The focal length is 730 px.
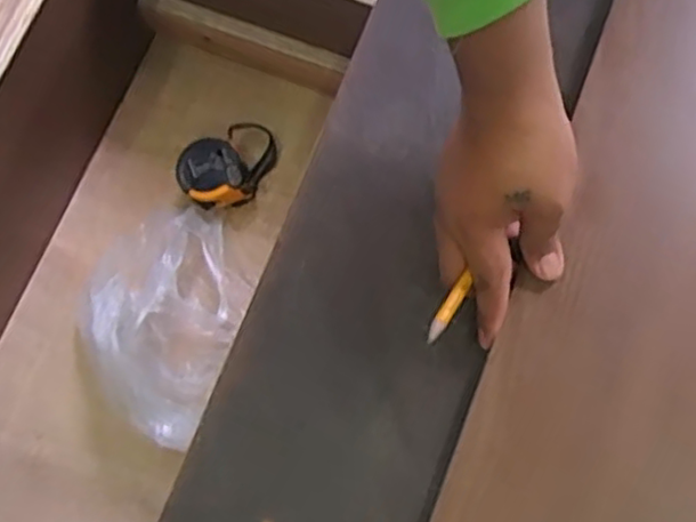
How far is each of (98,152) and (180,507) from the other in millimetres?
377

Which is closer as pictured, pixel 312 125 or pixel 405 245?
pixel 405 245

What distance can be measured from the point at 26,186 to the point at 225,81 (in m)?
0.20

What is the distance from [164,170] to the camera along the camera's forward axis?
2.311ft

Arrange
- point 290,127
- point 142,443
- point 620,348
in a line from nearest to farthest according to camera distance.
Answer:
point 620,348 → point 142,443 → point 290,127

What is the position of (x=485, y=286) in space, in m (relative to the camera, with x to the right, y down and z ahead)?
(0.082, 0.015, 0.425)

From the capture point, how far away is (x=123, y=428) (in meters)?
0.64

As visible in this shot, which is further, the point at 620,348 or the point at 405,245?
the point at 405,245

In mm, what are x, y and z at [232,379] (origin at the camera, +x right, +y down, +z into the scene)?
(-75, 78, 480)

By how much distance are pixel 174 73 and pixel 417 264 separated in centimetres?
37.0

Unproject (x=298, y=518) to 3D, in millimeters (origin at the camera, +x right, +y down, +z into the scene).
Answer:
(-31, 160, 453)

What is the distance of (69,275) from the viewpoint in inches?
26.96

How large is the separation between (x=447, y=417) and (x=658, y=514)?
13.5cm

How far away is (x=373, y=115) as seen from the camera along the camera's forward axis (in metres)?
0.51

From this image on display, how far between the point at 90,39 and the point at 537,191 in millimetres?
441

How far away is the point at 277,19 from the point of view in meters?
0.74

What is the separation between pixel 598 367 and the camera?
1.392 ft

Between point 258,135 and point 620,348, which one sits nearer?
point 620,348

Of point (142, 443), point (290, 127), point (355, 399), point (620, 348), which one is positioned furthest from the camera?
point (290, 127)

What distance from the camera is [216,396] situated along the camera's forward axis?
481 millimetres

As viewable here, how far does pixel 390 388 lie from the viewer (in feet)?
1.52

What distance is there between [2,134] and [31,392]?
22.9 cm

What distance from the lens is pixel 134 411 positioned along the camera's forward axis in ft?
1.93
